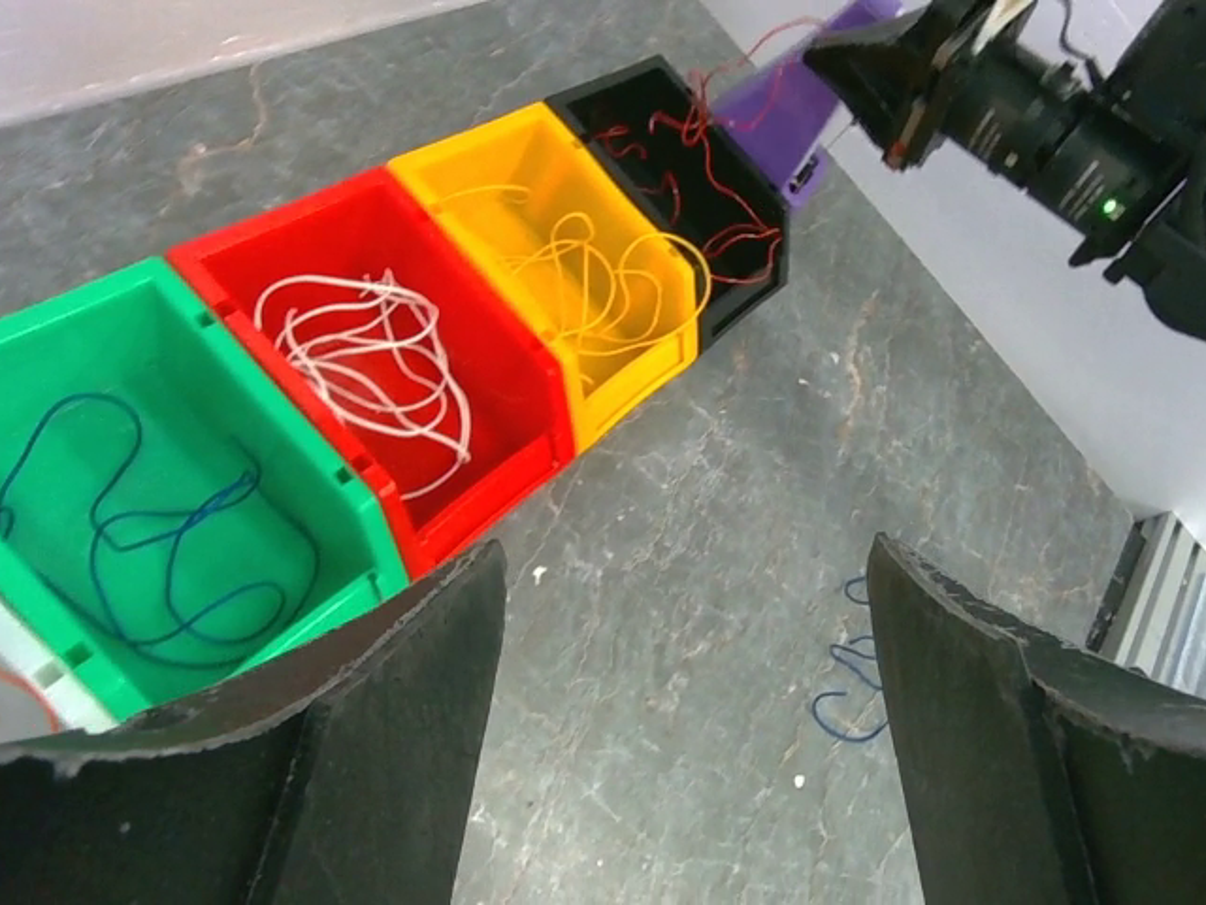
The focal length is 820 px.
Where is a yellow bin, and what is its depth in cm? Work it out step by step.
Location: (509, 183)
Edges: (482, 124), (658, 388)
Apparent span = √((658 − 482)² + (388 − 124)²) = 317 px
True span ≈ 18.4 cm
Depth = focal length × true span / apparent span = 820 × 18.4 / 317 = 47.6 cm
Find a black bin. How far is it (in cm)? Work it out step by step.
Location: (609, 108)
Edges: (615, 71), (760, 303)
Apparent span = √((760 − 615)² + (303 − 71)²) = 274 px
True span ≈ 18.5 cm
Depth = focal length × true span / apparent span = 820 × 18.5 / 274 = 55.4 cm
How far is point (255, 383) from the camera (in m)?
0.345
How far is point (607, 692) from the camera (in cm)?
45.5
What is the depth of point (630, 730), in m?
0.454
